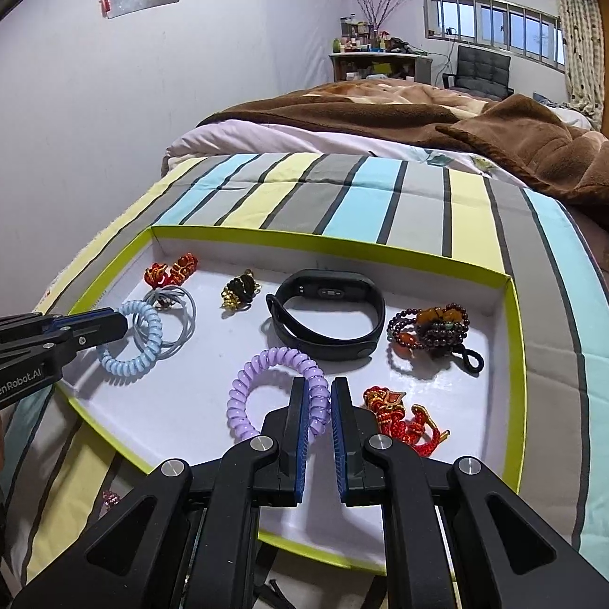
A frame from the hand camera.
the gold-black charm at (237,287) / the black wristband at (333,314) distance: 0.063 m
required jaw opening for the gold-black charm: 0.028 m
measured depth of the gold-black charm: 0.176 m
